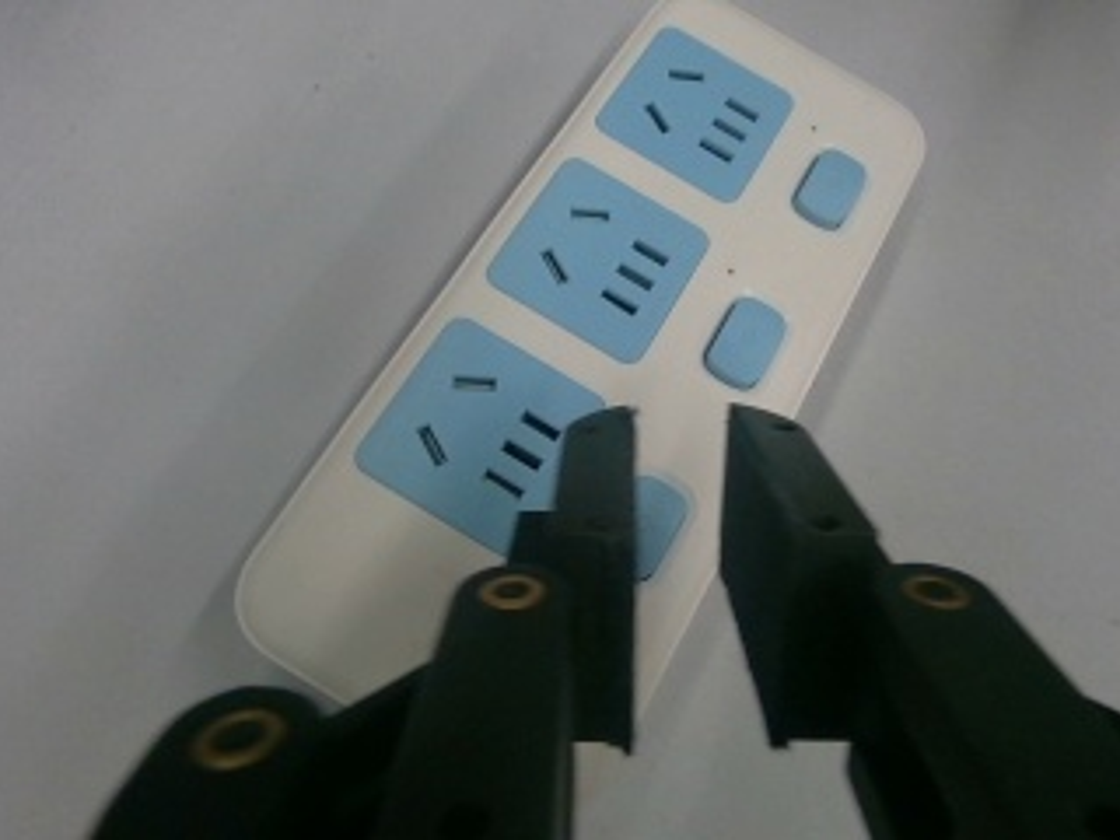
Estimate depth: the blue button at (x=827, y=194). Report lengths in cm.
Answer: 16.0 centimetres
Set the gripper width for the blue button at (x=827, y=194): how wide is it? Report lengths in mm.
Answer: 12 millimetres
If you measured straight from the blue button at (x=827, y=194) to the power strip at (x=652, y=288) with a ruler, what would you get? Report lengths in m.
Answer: 0.045 metres
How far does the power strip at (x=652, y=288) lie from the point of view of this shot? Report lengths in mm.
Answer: 150 millimetres
